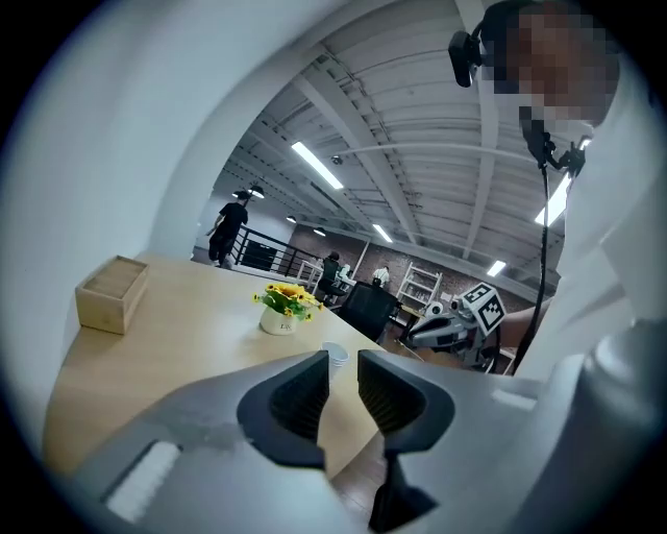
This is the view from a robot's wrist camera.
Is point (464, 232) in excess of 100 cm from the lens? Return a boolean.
True
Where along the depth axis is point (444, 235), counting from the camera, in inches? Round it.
132 in
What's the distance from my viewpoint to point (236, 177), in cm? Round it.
383 cm
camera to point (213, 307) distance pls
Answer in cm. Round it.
43 cm
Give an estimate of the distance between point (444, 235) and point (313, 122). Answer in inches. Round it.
142 in
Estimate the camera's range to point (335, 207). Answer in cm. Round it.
426 cm
